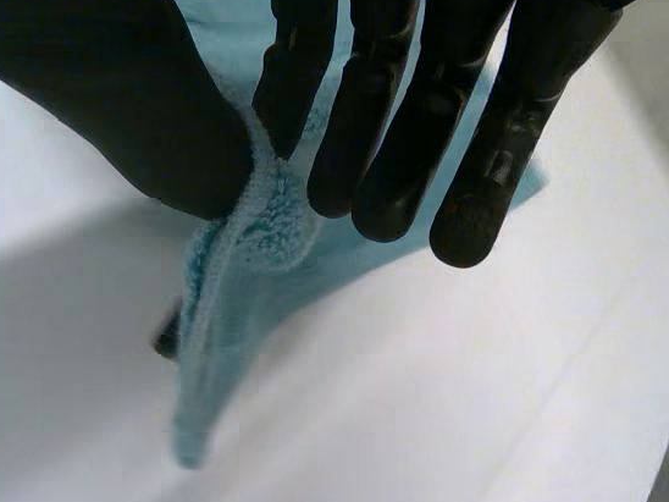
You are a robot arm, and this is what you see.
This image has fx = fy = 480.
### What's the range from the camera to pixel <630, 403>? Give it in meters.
0.414

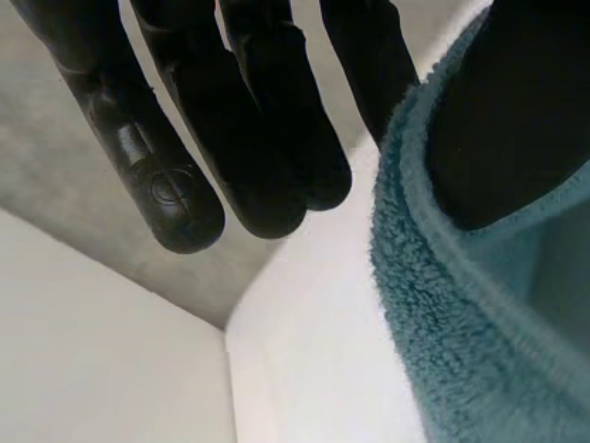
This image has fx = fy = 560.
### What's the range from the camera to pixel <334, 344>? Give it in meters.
0.503

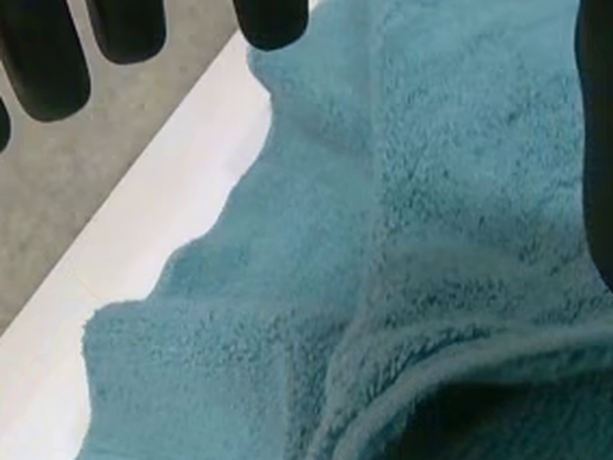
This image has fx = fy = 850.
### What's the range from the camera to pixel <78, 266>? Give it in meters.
0.604

